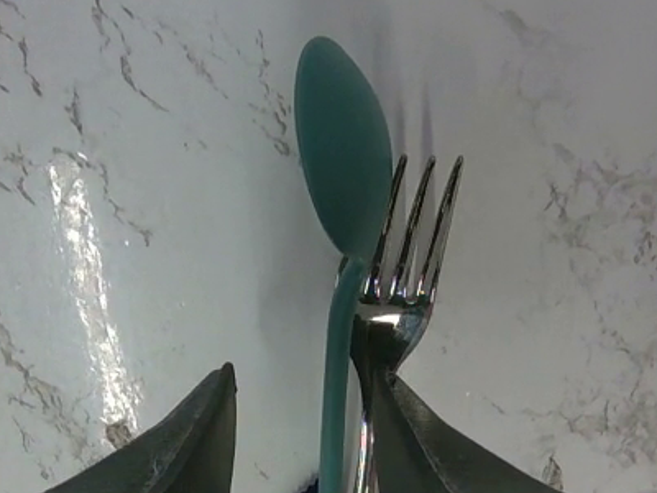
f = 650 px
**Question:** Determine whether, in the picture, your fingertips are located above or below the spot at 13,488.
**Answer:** In the picture, the fingertips are above the spot at 13,488.

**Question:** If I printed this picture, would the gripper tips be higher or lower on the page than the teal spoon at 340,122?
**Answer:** In the picture, the gripper tips appear lower than the teal spoon at 340,122.

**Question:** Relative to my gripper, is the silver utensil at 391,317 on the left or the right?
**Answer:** Confirmed: right.

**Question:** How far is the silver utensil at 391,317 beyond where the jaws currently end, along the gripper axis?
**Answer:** 26 mm from the fingertips.

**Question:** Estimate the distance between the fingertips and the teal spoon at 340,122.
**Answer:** I'd put it at 60 mm.

